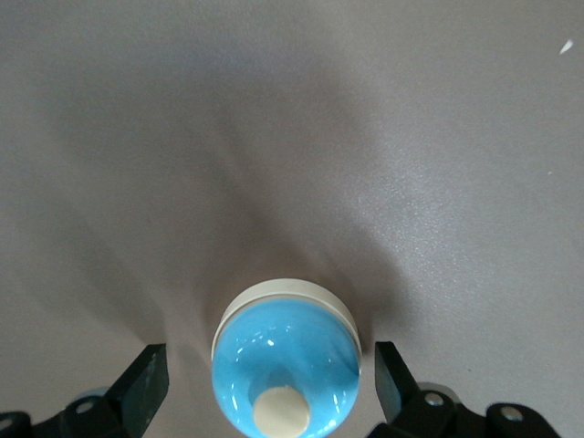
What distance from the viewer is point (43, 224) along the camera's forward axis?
5.97 inches

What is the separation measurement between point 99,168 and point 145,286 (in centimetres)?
5.4

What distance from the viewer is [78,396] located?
16.9 cm

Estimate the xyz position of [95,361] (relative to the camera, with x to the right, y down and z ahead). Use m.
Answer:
(-0.094, 0.067, 0.165)

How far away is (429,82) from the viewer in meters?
0.13

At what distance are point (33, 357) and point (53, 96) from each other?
0.395ft

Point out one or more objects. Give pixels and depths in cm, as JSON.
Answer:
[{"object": "blue bell", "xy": [287, 369], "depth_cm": 12.2}]

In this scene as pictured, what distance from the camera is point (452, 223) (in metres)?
0.14

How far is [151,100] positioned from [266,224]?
6.8 cm

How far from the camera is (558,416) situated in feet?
0.54

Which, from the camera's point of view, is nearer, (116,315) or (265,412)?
(265,412)

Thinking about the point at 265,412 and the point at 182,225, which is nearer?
the point at 265,412

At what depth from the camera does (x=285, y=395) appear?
4.67 inches

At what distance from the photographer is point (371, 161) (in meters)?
0.14

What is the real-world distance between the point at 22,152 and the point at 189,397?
13.1 cm

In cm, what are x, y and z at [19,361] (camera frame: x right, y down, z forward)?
(-13.0, 6.7, 16.6)

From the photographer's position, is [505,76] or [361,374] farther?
[361,374]

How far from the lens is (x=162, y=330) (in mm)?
160
